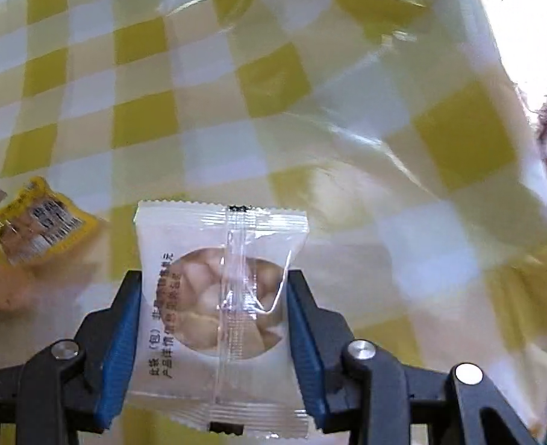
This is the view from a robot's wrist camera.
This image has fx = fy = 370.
Of the spot at pixel <272, 286> and the spot at pixel <463, 136>, is the latter farther from the camera? Answer in JSON.
=> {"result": true}
How much farther away does the spot at pixel <519, 83> sit than the spot at pixel <244, 339> in centimeters? A rough figure will do. Answer in JSON.
=> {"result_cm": 8}
Depth estimate for the spot at pixel <426, 164>, please. Answer in centimeters. A rough figure will do. Answer in JSON.
=> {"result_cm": 23}
camera to the spot at pixel <485, 257> distance pls
Answer in centimeters. A rough figure will do. Answer in JSON.
=> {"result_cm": 20}
If I'm looking through this camera, how far away is the spot at pixel <62, 402> in centimeters? A rough figure will do. Answer in JSON.
=> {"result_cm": 6}
Could you tell me how far apart the spot at pixel <62, 402> and the spot at pixel <272, 286> really are in centimeters? A rough figure will do. Answer in JSON.
=> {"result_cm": 7}
